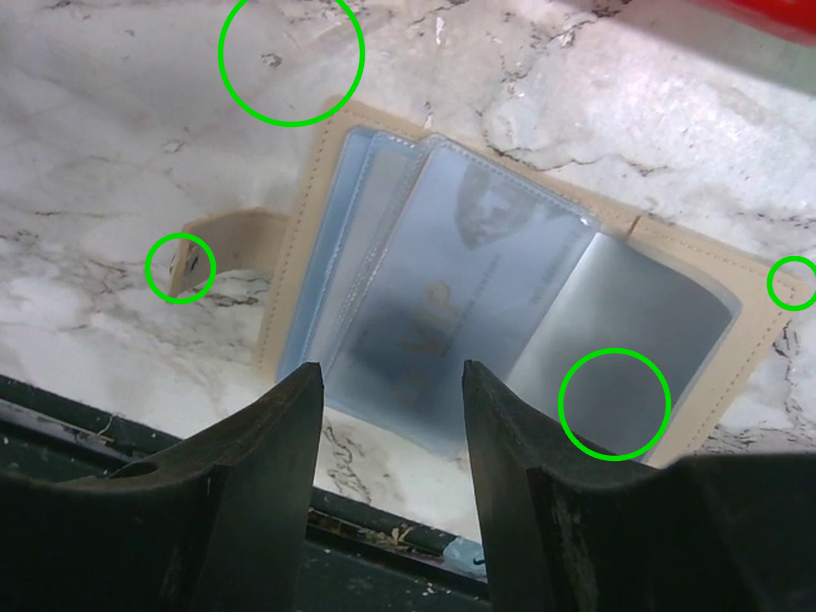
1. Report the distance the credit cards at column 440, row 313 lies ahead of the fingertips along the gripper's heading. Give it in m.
0.022 m
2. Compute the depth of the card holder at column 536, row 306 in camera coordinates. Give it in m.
0.157 m
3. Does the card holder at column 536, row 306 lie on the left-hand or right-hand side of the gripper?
right
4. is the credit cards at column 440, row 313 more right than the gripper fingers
yes
